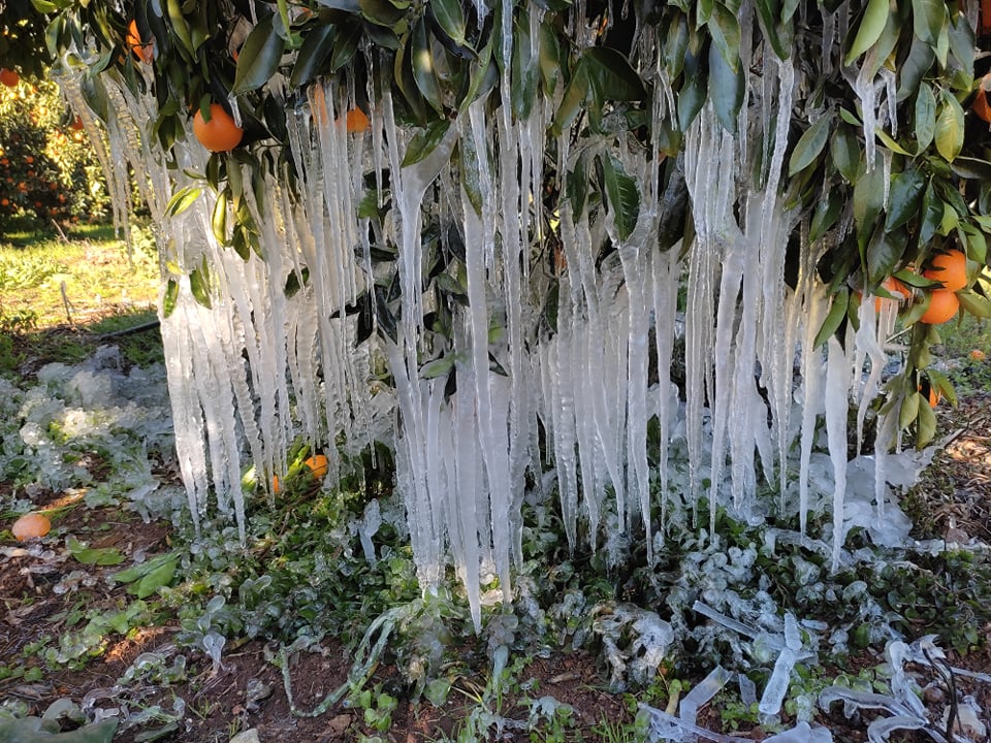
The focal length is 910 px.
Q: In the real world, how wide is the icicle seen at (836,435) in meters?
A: 0.03 metres
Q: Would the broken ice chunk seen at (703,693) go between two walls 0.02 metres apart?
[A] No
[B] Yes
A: A
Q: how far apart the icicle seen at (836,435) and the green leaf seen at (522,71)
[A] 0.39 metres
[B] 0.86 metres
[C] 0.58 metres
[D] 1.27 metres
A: B
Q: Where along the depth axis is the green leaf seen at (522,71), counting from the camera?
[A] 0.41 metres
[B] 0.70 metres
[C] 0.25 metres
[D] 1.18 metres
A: D
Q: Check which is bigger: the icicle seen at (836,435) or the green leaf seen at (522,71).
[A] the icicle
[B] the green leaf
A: A
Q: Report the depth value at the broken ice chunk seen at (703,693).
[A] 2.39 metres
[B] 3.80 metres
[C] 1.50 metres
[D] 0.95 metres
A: C
